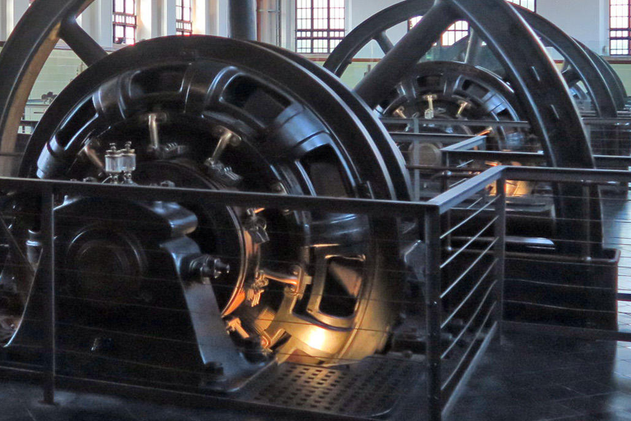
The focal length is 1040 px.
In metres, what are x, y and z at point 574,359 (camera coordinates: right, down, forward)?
(0.97, 0.56, 4.12)

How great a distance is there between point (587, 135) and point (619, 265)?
6.10ft

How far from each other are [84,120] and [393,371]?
1.65m

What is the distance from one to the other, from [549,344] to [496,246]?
463 mm

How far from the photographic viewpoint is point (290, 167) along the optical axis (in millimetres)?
3932

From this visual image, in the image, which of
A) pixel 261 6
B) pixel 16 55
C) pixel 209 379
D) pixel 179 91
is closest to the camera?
pixel 209 379

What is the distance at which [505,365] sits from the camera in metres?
3.96

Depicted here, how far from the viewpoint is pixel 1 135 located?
4.89m

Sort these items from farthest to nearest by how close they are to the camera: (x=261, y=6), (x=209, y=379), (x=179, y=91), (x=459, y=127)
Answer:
(x=261, y=6) > (x=459, y=127) > (x=179, y=91) > (x=209, y=379)

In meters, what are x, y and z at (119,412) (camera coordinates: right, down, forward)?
(-0.63, 0.64, 3.31)

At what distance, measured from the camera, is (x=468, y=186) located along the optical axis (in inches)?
138

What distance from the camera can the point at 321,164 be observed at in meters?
4.05

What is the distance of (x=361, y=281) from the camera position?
4.00m

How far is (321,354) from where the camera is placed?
4.00m

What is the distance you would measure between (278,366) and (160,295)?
1.89ft

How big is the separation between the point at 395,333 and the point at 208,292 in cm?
87

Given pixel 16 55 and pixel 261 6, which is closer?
pixel 16 55

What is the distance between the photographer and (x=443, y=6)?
4.60 m

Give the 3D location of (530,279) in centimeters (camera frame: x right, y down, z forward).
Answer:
(90, 29, 455)

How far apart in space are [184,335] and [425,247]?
847 millimetres

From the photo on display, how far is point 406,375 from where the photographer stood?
3724 millimetres

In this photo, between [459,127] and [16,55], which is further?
[459,127]

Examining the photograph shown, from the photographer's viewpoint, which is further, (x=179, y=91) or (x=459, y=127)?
(x=459, y=127)
